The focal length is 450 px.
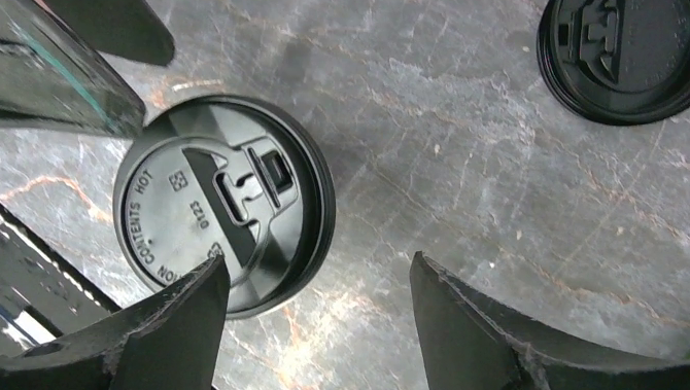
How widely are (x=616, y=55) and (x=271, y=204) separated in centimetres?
20.1

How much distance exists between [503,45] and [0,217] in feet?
1.17

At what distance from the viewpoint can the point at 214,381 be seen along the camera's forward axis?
1.002ft

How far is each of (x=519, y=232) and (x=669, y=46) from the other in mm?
123

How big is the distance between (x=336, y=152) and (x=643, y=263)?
0.20m

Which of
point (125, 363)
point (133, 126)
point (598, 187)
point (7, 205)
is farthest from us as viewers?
point (7, 205)

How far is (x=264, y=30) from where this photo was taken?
0.906ft

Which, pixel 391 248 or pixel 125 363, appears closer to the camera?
pixel 125 363

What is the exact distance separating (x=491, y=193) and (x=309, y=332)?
0.15 meters

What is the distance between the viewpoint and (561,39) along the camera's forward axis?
0.24 meters

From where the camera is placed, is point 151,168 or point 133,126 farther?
point 151,168

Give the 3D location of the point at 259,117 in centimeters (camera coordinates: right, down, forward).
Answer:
(-3.1, -2.8, 16.0)

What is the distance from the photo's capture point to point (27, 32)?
0.12 metres

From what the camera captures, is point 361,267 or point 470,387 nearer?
point 470,387

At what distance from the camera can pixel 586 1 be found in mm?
239

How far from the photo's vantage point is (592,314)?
0.28 meters

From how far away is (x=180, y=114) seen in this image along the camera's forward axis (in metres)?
0.16

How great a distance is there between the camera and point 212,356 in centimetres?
12.4

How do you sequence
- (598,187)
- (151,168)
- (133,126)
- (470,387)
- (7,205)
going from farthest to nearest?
(7,205), (598,187), (151,168), (133,126), (470,387)

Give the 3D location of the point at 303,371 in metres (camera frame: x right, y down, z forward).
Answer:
(-0.029, 0.122, 0.299)

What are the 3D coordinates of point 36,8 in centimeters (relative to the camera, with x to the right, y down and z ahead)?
(-8.2, -5.0, 11.6)

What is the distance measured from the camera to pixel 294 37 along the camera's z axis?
275mm

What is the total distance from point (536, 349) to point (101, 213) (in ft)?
0.99
